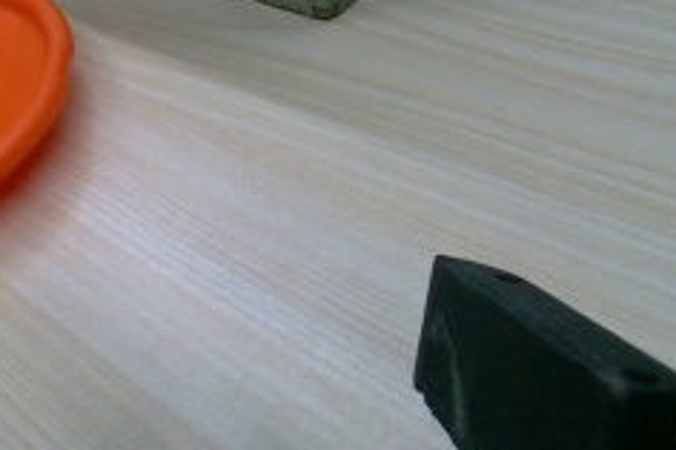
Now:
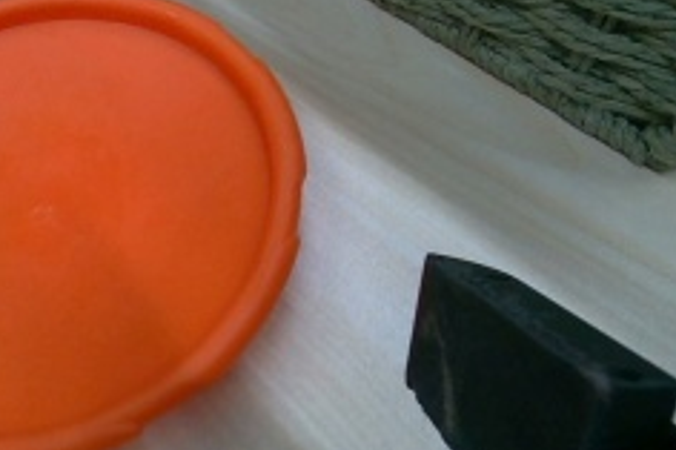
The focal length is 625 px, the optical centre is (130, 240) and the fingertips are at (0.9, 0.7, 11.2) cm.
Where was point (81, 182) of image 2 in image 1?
out of view
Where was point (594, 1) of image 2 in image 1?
out of view
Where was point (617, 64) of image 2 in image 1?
out of view
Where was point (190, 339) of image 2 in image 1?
out of view
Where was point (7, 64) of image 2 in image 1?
out of view
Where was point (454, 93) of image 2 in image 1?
[190, 3]
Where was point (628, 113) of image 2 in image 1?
out of view
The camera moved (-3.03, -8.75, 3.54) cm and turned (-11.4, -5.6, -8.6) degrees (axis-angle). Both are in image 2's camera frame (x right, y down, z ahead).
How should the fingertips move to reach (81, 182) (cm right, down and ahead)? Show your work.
Match in image 1: out of view, so can't triangulate
Estimated depth ≈ 18.2 cm
Right of the camera = (x - centre x) · depth / focal length = (81 - 130) · 18.2 / 625 = -1.4 cm
Down from the camera = (y - centre y) · depth / focal length = (182 - 240) · 18.2 / 625 = -1.7 cm
From the fingertips = (right, down, depth) - fingertips = (-1.4, -1.7, 18.2) - (0.9, 0.7, 11.2) = (-2.3, -2.4, 7.0) cm
If I closed now, would that point be between the fingertips? no
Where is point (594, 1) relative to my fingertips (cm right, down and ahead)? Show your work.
Match in image 1: out of view, so can't triangulate
Estimated depth ≈ 14.0 cm
Right of the camera = (x - centre x) · depth / focal length = (594 - 130) · 14.0 / 625 = 10.4 cm
Down from the camera = (y - centre y) · depth / focal length = (1 - 240) · 14.0 / 625 = -5.4 cm
From the fingertips = (right, down, depth) - fingertips = (10.4, -5.4, 14.0) - (0.9, 0.7, 11.2) = (9.5, -6.1, 2.8) cm
If I closed now, would that point be between the fingertips? no
